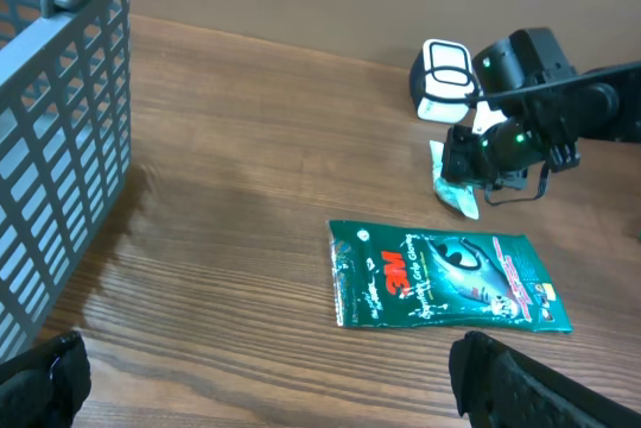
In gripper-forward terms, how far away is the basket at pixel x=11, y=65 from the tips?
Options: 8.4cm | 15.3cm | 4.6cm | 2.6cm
15.3cm
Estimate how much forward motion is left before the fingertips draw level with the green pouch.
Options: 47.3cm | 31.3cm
31.3cm
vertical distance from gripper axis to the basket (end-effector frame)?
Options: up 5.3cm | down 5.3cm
up 5.3cm
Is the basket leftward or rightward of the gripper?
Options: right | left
left
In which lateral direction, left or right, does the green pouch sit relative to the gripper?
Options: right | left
right
